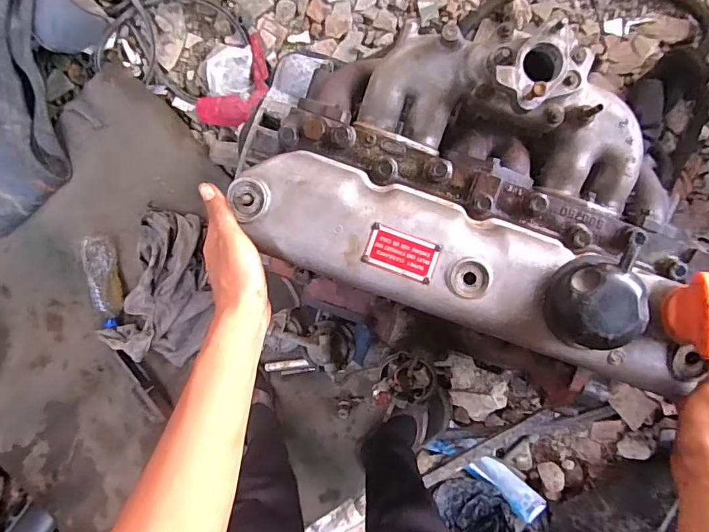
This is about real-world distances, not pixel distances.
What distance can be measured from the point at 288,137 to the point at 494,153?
23.6 cm

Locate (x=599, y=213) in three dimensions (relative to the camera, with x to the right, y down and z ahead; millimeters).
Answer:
(267, -58, 519)

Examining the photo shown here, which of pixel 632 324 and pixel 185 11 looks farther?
pixel 185 11

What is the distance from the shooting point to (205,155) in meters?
1.175

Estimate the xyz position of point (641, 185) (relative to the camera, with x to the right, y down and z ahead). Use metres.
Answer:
(0.335, -0.093, 0.554)

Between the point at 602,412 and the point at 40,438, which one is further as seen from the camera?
the point at 40,438

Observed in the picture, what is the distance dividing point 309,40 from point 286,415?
88.0cm

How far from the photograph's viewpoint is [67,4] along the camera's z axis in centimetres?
108.9

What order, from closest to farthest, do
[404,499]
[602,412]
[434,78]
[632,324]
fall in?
[632,324]
[434,78]
[404,499]
[602,412]

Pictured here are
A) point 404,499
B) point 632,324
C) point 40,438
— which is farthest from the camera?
point 40,438

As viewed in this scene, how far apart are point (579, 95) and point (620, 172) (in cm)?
9.7

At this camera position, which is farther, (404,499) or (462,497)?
(462,497)

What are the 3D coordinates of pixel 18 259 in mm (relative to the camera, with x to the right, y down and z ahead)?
(-840, -18, 1221)

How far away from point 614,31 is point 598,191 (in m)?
0.658

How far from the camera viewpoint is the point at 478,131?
21.93 inches

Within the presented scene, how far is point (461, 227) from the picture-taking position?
0.449 meters

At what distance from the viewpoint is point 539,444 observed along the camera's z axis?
109.6 centimetres

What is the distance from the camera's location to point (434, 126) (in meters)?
0.538

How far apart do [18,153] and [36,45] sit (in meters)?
0.258

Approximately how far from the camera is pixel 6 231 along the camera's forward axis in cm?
119.9

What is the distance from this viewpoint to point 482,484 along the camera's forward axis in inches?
42.88

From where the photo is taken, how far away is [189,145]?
1.162 metres

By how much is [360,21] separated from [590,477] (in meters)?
1.145
